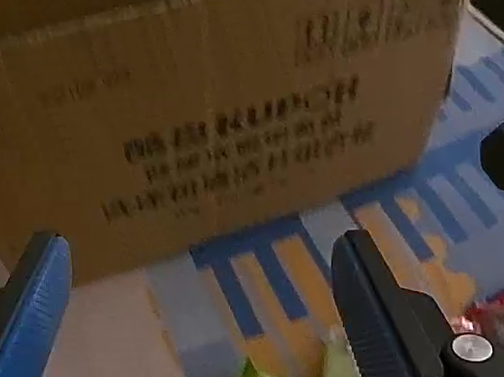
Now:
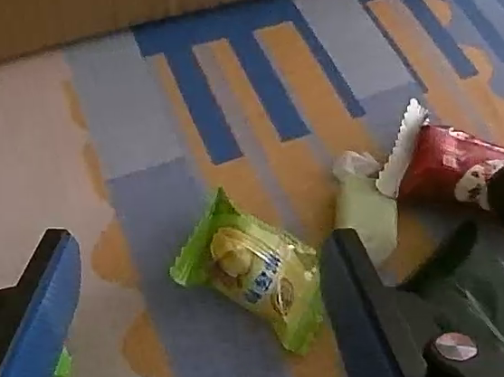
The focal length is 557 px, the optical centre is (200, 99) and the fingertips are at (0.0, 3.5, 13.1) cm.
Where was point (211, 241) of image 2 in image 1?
out of view
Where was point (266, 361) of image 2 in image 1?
out of view
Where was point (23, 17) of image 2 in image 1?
[118, 252]
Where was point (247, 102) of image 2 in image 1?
[266, 295]
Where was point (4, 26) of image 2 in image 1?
[106, 257]
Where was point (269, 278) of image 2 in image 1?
out of view
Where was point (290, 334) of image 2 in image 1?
out of view
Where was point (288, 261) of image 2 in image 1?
out of view
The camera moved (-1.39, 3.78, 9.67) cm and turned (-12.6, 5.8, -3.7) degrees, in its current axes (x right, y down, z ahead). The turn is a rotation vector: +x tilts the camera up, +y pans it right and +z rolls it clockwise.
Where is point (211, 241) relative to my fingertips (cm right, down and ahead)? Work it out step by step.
In image 1: out of view, so can't triangulate
Depth: about 13.4 cm
Right of the camera = (x - centre x) * depth / focal length = (211 - 200) * 13.4 / 557 = 0.3 cm
Down from the camera = (y - centre y) * depth / focal length = (241 - 99) * 13.4 / 557 = 3.4 cm
Offset = (right, down, depth) - fingertips = (0.3, 3.4, 13.4) - (0.0, 3.5, 13.1) = (0.3, -0.1, 0.3) cm
Between the fingers? yes
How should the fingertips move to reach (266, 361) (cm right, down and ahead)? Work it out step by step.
In image 1: out of view, so can't triangulate
Depth: about 13.3 cm
Right of the camera: about 1.7 cm
Down from the camera: about 6.8 cm
Offset = (right, down, depth) - fingertips = (1.7, 6.8, 13.3) - (0.0, 3.5, 13.1) = (1.7, 3.3, 0.2) cm
Between the fingers? no
